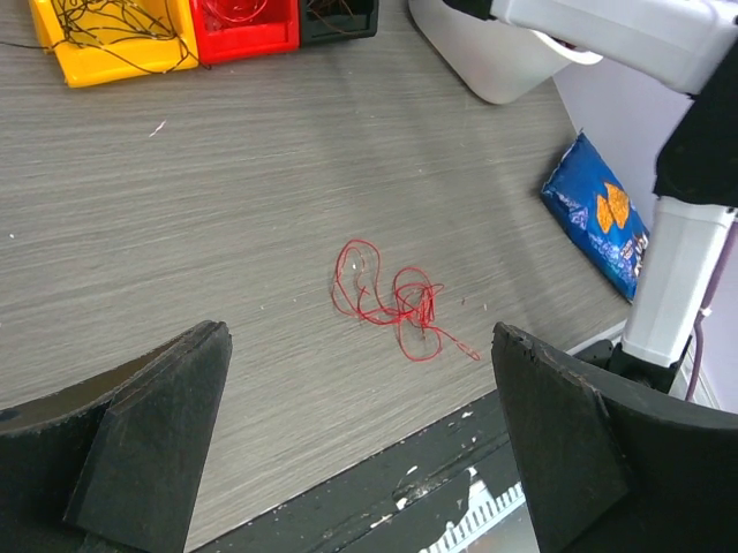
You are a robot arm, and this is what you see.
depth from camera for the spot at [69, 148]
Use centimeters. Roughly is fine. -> ~39 cm
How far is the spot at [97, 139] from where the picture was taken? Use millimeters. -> ~407 mm
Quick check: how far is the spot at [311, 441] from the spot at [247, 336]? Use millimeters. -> ~116 mm
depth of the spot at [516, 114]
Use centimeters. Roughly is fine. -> ~71 cm
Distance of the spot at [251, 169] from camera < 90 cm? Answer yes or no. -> Yes
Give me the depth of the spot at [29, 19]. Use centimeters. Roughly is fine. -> ~41 cm
